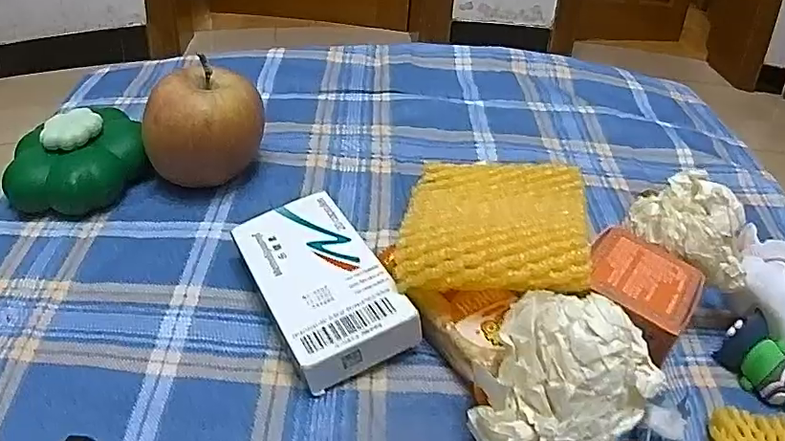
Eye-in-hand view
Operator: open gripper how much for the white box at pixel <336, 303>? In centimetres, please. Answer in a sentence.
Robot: Side to side, the width of the white box at pixel <336, 303> is about 4.8 centimetres.
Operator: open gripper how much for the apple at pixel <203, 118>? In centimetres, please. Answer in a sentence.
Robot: Side to side, the width of the apple at pixel <203, 118> is about 6.8 centimetres.
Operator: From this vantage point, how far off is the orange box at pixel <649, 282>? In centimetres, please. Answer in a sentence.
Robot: From where the picture was taken, the orange box at pixel <649, 282> is about 21.2 centimetres away.
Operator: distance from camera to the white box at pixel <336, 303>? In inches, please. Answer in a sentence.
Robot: The range from the camera to the white box at pixel <336, 303> is 9.0 inches.
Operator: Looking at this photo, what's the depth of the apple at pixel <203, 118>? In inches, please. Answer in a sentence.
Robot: The apple at pixel <203, 118> is at a depth of 11.2 inches.
